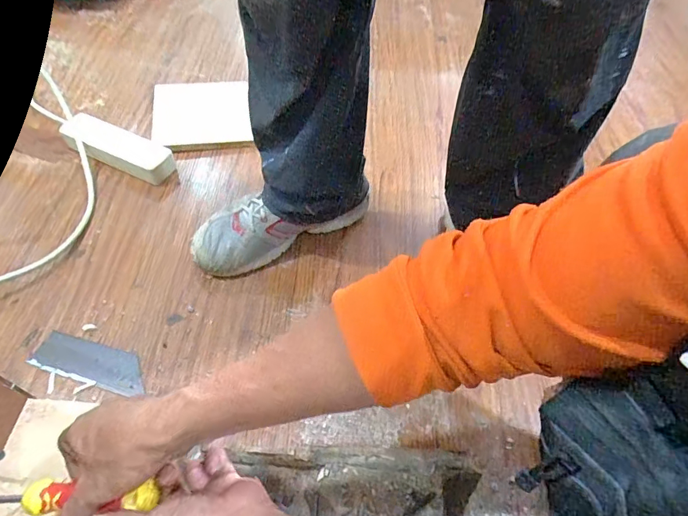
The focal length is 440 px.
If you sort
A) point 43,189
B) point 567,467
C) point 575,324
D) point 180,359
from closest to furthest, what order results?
point 575,324, point 567,467, point 180,359, point 43,189

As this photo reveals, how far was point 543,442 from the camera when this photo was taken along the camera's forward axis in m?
0.275

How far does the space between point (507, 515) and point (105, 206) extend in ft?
2.357

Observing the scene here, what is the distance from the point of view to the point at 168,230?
703 mm

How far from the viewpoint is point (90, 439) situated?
341 millimetres

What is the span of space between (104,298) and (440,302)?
0.529 m

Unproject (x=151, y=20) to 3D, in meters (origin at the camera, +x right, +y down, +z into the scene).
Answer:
(-0.462, -0.572, 1.062)

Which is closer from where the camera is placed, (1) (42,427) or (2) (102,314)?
(1) (42,427)

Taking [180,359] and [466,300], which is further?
[180,359]

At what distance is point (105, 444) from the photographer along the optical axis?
1.096 ft

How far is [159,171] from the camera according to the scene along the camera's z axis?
0.732 metres

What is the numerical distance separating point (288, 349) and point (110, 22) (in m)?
1.072

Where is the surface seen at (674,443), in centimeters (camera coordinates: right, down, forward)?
(16.8, 9.4, 22.4)

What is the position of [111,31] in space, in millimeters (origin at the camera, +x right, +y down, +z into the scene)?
(-538, -524, 1020)

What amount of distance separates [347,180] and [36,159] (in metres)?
0.569

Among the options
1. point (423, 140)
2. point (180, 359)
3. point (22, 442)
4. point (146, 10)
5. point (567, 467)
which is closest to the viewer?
point (567, 467)

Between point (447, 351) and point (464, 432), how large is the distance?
317mm

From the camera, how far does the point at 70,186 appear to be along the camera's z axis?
0.736 meters

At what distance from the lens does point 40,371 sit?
553 mm

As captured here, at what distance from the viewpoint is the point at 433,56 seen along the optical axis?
3.497 feet

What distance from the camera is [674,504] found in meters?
0.220

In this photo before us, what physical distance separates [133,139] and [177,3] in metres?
0.586
